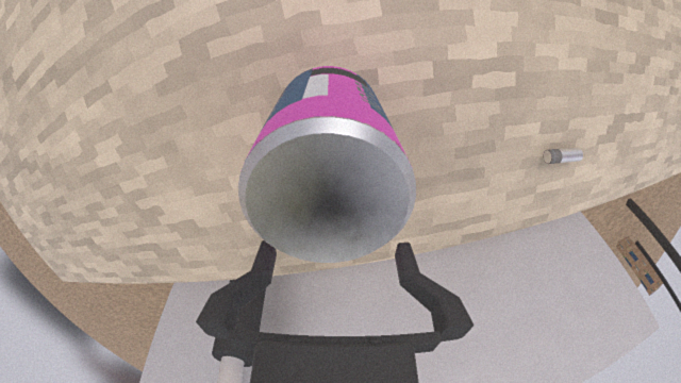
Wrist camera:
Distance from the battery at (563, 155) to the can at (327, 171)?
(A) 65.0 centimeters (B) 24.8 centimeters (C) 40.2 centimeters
(B)
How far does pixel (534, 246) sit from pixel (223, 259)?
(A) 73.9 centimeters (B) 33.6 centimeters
(A)
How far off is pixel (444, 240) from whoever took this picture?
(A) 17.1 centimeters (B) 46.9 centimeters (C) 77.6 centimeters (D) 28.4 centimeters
(D)
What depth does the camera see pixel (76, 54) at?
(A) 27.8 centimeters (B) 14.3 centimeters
(B)
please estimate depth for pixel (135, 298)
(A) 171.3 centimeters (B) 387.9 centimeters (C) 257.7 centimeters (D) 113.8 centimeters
(A)
